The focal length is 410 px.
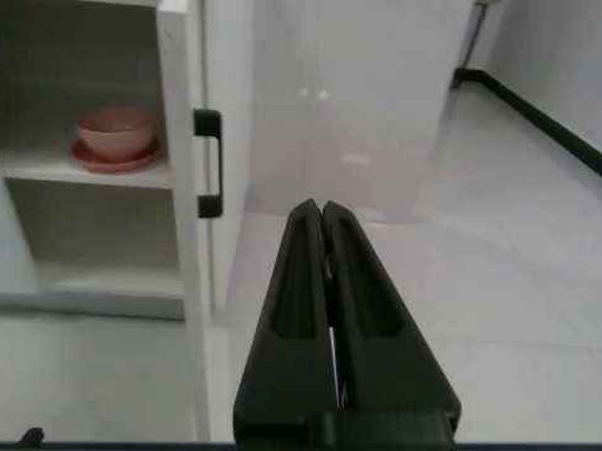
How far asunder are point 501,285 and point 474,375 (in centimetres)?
35.1

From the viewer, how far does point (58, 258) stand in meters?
0.96

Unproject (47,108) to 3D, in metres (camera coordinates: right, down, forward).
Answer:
(-0.601, -0.278, 0.957)

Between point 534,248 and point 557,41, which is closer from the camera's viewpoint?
point 534,248

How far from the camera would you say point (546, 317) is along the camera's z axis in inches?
43.00

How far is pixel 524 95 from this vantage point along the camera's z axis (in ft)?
7.83

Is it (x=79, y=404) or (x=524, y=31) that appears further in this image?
(x=524, y=31)

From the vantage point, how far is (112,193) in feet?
3.87

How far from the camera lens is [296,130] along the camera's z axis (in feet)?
4.24

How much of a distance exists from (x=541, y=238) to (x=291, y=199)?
2.779 ft

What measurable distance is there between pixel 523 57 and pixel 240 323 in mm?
2342

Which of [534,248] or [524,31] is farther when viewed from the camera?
[524,31]

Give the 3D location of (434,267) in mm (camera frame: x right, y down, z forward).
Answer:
(397, 126, 1225)

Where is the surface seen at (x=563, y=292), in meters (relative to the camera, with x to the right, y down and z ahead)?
(0.748, 0.192, 1.173)

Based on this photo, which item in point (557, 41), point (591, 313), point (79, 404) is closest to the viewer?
point (79, 404)

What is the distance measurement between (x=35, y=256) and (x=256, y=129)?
2.298 feet

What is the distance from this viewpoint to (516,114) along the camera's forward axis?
230.1 cm

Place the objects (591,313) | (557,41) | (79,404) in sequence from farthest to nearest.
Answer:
1. (557,41)
2. (591,313)
3. (79,404)

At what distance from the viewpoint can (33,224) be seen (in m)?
1.05

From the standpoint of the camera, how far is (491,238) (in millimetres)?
1352

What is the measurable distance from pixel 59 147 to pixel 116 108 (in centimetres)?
13.9

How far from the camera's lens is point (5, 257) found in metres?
0.83

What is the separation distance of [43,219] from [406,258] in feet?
3.37
